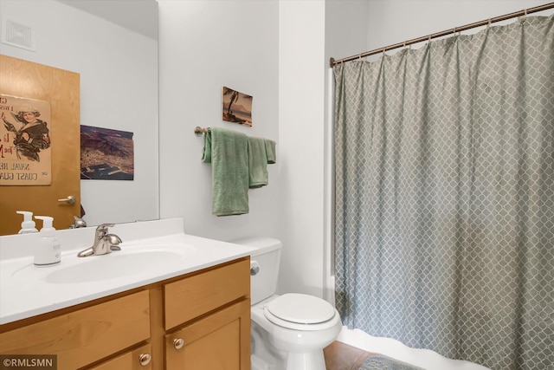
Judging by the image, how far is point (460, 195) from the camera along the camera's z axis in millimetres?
1442

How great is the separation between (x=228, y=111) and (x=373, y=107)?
91 centimetres

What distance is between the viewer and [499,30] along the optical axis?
4.39 feet

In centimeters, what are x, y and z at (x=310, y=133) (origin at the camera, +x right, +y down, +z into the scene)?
(23, -36, 191)

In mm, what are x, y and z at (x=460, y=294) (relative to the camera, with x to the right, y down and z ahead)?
(978, 583, 1450)

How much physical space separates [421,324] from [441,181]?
0.82 m

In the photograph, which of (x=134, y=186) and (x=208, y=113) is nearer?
(x=134, y=186)

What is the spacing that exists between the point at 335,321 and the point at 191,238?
792mm

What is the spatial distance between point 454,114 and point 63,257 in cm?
188

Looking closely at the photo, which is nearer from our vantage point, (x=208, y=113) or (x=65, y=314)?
(x=65, y=314)

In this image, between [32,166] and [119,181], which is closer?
[32,166]

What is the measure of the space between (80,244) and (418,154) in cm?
169

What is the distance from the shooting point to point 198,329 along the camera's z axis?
0.86 metres

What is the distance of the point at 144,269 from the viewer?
103cm

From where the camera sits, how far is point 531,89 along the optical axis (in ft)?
4.16

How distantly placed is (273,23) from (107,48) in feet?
4.03

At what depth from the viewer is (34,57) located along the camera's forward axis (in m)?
0.98

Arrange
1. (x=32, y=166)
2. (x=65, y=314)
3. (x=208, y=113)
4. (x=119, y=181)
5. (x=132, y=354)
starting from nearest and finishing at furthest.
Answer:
1. (x=65, y=314)
2. (x=132, y=354)
3. (x=32, y=166)
4. (x=119, y=181)
5. (x=208, y=113)

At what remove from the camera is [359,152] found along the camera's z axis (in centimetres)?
178

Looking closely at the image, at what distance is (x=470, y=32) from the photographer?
1.82 meters

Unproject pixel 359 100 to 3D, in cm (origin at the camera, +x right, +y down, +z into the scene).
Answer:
(54, -55, 177)

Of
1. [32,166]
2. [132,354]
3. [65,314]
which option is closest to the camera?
[65,314]

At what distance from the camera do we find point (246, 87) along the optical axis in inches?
70.4
